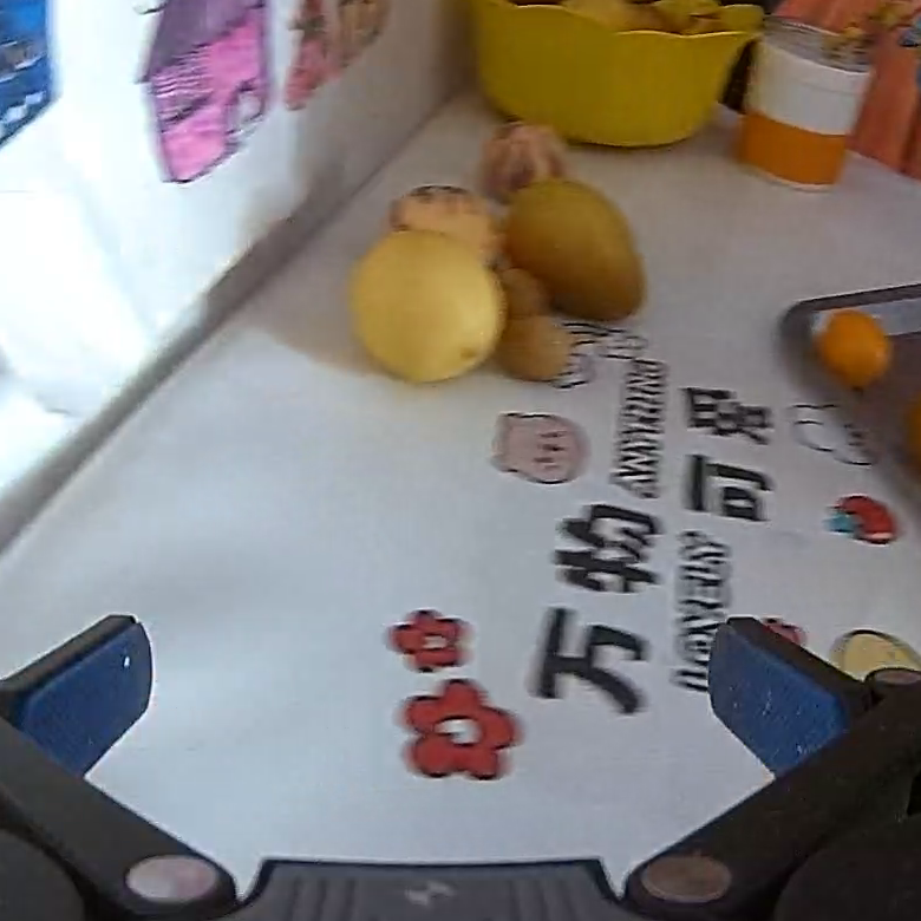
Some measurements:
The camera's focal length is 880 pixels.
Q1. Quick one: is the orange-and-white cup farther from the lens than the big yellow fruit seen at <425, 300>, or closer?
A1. farther

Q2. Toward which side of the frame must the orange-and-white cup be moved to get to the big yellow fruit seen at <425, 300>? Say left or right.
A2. left

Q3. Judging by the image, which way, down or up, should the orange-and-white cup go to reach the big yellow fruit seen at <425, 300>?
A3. down

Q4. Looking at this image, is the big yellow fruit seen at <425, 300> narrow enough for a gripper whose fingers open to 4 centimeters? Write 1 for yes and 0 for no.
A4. 0

